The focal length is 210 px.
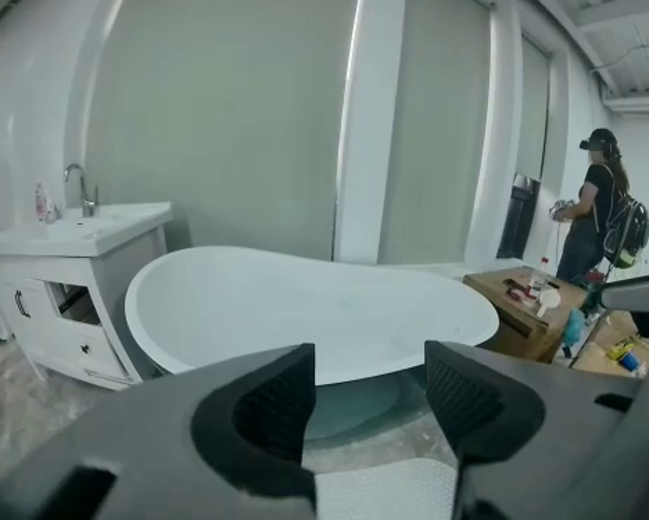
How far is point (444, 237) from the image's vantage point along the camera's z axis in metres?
1.30

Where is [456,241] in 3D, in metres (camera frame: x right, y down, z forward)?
(0.965, -0.123, 1.330)

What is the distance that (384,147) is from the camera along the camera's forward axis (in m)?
0.89

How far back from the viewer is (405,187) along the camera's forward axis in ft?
3.73

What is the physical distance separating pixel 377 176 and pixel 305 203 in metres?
0.41

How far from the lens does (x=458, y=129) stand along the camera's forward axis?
1.02 metres

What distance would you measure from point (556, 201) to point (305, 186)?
6.420 feet

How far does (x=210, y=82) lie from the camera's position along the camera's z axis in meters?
0.82

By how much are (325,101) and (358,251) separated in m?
0.81

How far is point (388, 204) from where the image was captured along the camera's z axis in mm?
1166

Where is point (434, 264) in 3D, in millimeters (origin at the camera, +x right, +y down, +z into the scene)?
(787, 40, 1366)

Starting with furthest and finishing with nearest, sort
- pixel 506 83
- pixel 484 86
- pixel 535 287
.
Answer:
pixel 484 86, pixel 506 83, pixel 535 287

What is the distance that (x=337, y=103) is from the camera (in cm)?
92.1

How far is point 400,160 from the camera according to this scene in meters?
1.07

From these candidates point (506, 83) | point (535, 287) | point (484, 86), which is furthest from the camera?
point (484, 86)

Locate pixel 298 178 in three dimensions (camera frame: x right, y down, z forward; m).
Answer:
(-0.143, -0.422, 1.054)

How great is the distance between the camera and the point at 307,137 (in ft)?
3.22

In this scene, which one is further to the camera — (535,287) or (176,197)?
(176,197)

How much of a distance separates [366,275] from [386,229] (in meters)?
0.37

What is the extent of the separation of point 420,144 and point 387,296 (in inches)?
35.89

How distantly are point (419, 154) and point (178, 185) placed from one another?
136.5cm

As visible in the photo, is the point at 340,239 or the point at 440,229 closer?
the point at 340,239
